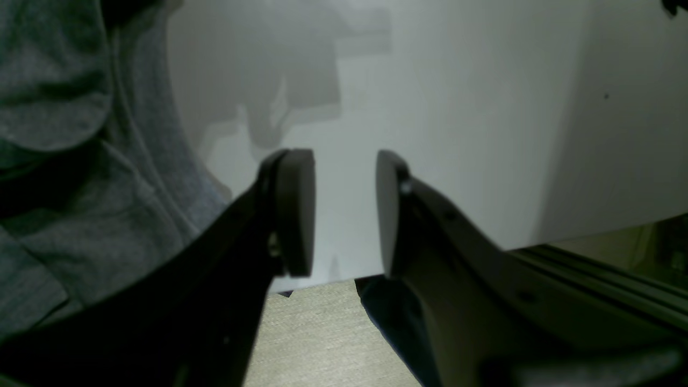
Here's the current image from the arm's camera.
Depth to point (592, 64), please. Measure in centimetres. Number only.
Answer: 24.4
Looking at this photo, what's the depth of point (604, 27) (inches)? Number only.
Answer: 9.5
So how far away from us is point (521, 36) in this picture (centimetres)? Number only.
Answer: 22.1
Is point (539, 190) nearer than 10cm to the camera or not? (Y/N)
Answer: N
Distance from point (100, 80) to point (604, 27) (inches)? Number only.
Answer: 14.3
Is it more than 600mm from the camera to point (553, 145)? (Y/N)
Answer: N
